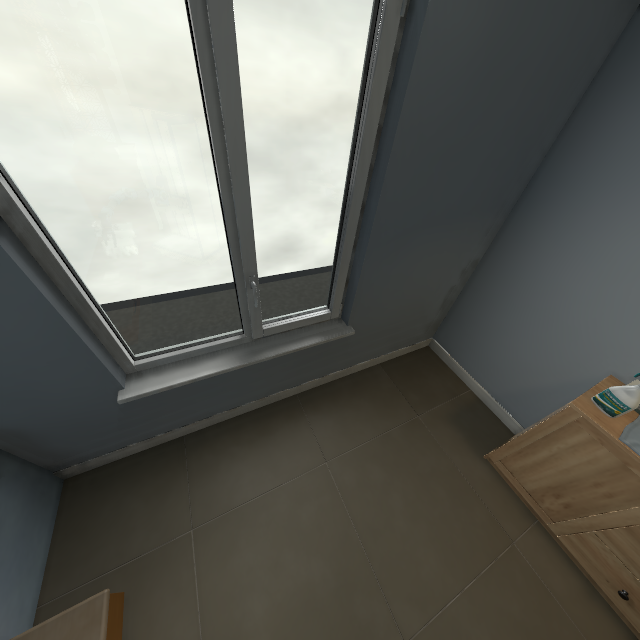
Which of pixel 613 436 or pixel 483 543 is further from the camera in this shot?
pixel 483 543

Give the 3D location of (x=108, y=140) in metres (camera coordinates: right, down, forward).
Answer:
(-1.569, -1.331, 1.809)

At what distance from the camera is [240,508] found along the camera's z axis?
138.4 cm

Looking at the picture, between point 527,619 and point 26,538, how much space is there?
2384 mm

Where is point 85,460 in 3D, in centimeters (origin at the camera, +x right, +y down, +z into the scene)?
(-133.5, 80.0, 138.9)

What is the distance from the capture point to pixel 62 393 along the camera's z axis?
1.039 meters

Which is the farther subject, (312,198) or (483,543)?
(312,198)

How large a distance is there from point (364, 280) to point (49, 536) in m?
2.076

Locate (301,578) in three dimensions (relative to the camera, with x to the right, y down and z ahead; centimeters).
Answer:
(-9.2, 128.3, 121.1)

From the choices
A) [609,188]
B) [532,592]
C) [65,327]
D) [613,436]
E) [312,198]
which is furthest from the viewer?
[312,198]

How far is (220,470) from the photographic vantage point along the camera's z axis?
59.27 inches

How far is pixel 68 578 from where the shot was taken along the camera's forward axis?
1.138 metres

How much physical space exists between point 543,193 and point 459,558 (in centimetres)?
208.5

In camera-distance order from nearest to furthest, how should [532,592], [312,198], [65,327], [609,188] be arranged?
1. [65,327]
2. [609,188]
3. [532,592]
4. [312,198]

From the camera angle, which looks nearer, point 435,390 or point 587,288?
point 587,288

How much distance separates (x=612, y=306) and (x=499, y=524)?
137.2 centimetres

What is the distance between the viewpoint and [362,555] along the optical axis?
4.241 feet

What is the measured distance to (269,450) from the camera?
1613 mm

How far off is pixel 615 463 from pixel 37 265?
238.2cm

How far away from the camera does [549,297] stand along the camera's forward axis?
4.867 feet

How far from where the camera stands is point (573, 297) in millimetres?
1385

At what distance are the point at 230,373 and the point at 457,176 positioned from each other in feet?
5.185

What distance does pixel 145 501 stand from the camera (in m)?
1.364
